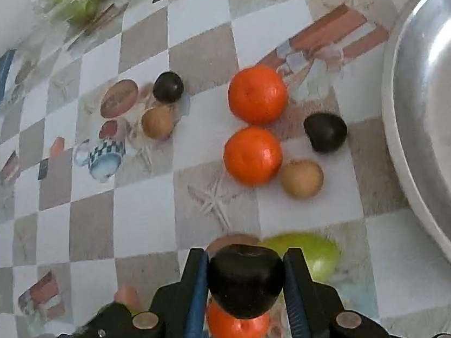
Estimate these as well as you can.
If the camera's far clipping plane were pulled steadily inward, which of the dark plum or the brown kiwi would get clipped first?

The brown kiwi.

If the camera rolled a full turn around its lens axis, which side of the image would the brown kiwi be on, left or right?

Right.

